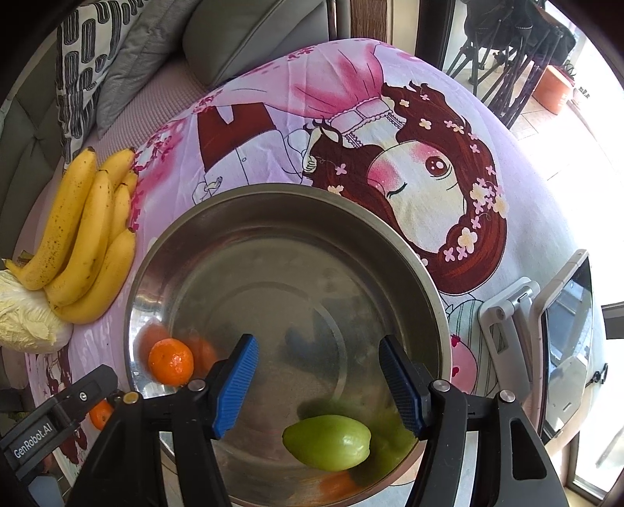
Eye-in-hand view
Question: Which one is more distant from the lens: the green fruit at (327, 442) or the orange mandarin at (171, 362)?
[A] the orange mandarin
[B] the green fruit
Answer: [A] the orange mandarin

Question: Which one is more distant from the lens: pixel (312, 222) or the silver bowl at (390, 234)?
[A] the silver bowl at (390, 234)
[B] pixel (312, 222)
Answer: [B] pixel (312, 222)

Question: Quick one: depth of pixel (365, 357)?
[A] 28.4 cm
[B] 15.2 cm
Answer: [B] 15.2 cm

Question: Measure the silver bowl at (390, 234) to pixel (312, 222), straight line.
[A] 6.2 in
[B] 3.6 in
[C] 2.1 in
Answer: [C] 2.1 in

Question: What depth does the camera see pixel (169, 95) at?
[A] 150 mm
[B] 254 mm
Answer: [B] 254 mm

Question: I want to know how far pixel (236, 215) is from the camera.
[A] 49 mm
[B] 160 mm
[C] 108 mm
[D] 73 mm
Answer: [B] 160 mm

